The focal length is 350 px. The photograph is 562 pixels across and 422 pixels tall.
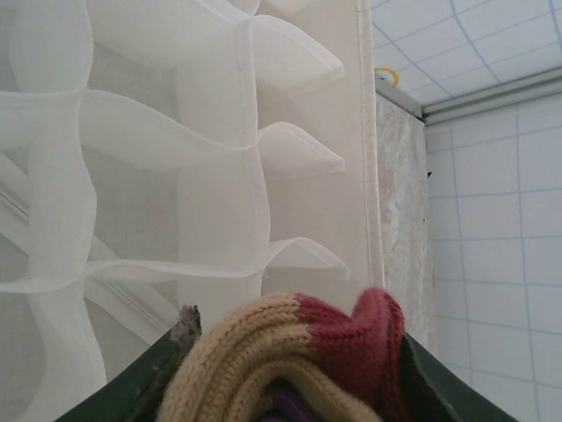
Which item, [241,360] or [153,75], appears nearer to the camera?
[241,360]

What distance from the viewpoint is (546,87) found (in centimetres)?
50.2

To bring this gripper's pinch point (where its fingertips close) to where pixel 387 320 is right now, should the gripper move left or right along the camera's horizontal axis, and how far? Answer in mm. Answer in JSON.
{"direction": "right", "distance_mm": 24}

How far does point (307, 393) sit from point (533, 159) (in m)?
0.614

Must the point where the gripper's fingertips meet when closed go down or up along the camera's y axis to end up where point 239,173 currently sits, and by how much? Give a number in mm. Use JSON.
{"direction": "up", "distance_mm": 52}

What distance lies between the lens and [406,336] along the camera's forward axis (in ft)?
0.251

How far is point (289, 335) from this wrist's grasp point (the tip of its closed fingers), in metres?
0.026

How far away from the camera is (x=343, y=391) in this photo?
7.0cm

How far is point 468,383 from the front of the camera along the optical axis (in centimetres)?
56.4

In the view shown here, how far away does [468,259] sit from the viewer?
58.2 centimetres

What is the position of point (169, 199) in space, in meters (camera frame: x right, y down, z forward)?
(-0.071, -0.009, 0.222)

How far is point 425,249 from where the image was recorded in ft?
1.751

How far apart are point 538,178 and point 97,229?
0.604m

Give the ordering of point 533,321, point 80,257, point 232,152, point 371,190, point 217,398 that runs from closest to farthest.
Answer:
point 217,398, point 80,257, point 232,152, point 371,190, point 533,321

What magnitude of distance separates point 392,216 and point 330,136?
0.274 metres

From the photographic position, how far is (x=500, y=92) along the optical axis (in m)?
0.541

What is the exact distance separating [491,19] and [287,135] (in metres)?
0.360

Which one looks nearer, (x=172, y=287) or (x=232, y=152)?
(x=232, y=152)

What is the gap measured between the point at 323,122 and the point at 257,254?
10.8 cm

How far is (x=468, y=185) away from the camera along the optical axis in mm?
593

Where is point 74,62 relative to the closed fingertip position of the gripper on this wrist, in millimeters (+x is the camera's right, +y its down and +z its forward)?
(-71, -84, 20)

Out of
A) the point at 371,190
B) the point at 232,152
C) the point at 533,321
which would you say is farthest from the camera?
the point at 533,321

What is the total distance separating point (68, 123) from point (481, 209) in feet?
2.029

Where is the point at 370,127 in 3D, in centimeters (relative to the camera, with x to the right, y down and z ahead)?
(5.5, -5.2, 21.1)

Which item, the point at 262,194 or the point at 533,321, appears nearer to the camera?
the point at 262,194

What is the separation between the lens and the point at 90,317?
7.30 inches

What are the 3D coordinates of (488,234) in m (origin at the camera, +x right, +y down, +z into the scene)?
(0.346, 0.036, 0.565)
